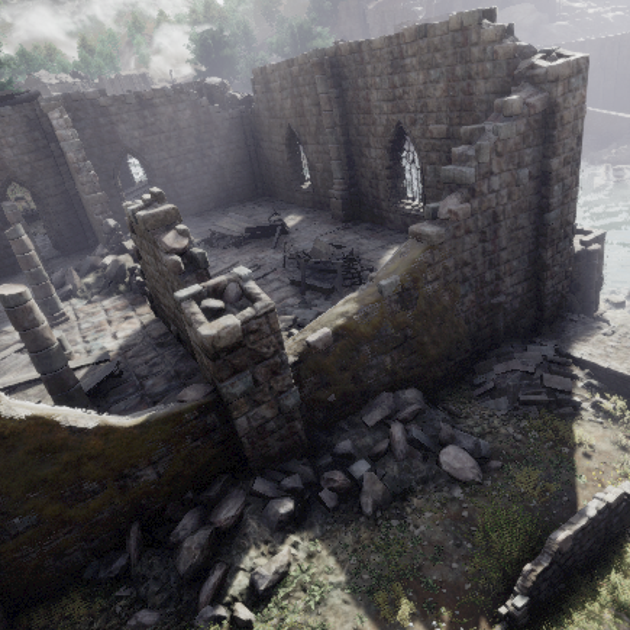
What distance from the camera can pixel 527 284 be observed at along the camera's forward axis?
13.1 meters

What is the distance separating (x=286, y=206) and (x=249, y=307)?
719 inches

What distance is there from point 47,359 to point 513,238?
11378mm

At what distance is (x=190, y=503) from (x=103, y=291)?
451 inches

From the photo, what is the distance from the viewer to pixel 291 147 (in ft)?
78.6

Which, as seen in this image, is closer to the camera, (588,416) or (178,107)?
(588,416)

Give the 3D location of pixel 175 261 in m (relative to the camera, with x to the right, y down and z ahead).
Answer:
(-2.77, -1.10, 9.73)

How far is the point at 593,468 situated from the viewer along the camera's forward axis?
9285 millimetres

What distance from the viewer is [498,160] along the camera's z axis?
10875 millimetres

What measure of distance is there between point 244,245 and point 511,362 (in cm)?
1267

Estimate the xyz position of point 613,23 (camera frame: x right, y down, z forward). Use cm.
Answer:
(4675, -4561, 6746)

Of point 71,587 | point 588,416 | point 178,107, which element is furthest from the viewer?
point 178,107

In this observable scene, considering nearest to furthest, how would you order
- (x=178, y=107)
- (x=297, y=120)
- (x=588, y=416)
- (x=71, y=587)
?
(x=71, y=587)
(x=588, y=416)
(x=297, y=120)
(x=178, y=107)

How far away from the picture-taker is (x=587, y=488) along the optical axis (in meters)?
8.81

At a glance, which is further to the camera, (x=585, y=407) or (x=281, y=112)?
(x=281, y=112)

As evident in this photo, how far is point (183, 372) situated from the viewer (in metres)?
11.9

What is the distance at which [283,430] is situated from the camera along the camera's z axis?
9.58m

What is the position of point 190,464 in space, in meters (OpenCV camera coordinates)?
(-2.28, 2.78, 9.00)

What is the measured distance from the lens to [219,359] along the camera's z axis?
8284 millimetres

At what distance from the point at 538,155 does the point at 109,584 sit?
13159mm

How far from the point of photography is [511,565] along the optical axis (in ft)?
24.8

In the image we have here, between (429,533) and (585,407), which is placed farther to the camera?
(585,407)

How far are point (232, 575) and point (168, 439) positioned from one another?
2.54 m
